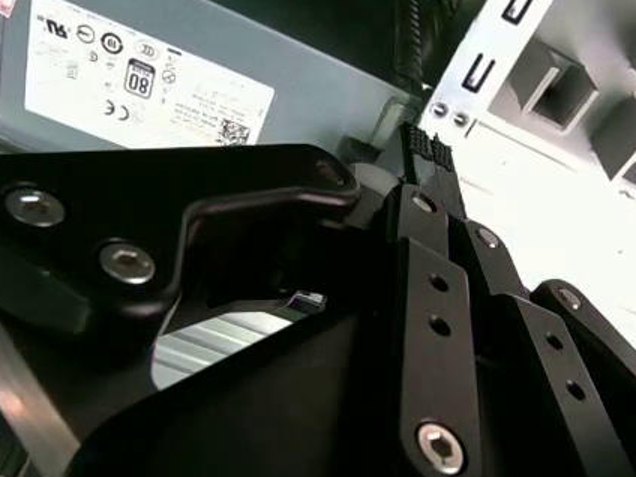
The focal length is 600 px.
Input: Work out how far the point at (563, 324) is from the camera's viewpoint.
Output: 0.108 m.
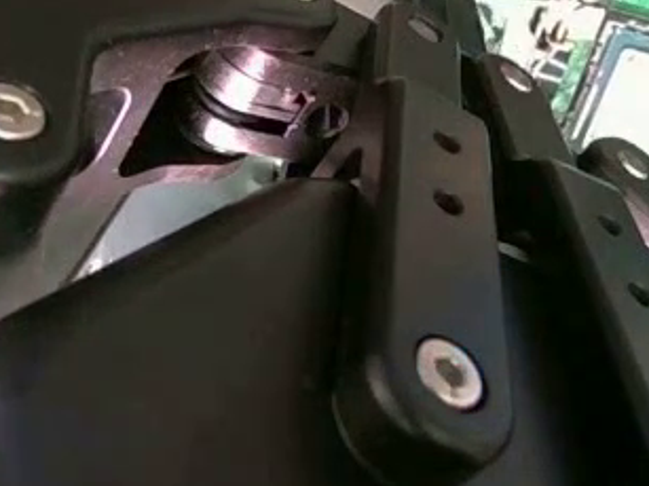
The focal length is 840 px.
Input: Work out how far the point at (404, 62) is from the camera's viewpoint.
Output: 0.115 m.
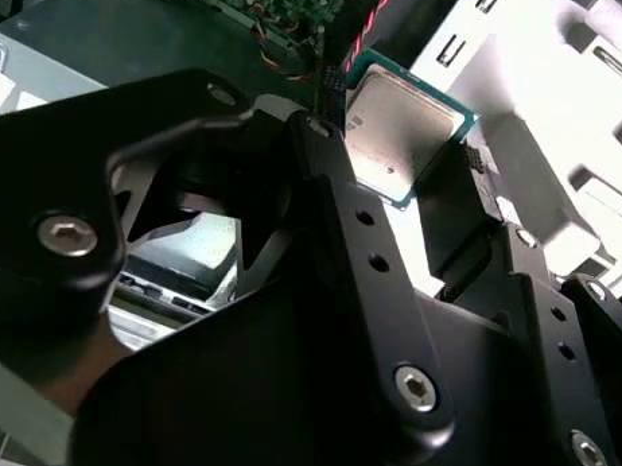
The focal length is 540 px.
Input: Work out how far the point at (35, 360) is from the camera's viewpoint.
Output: 0.066 m.
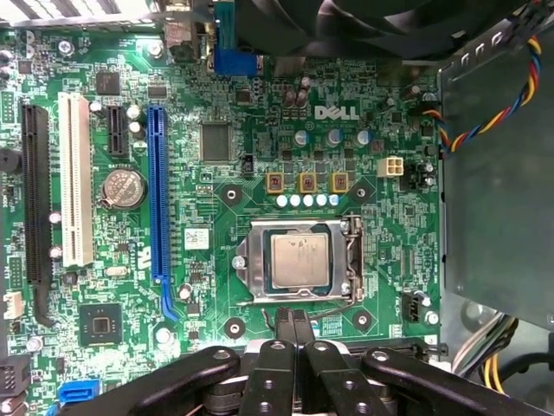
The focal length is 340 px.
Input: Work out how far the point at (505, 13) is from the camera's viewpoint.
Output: 0.113 m.
